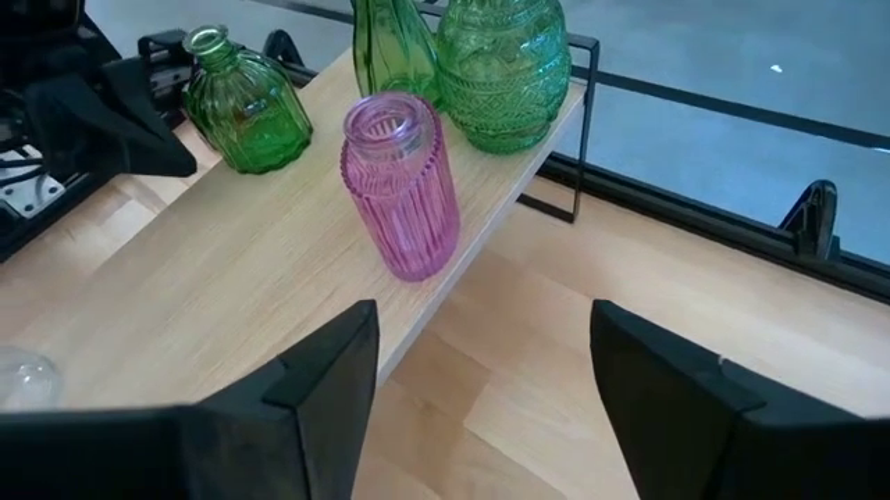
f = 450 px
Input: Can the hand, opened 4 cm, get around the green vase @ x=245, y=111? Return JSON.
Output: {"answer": false}
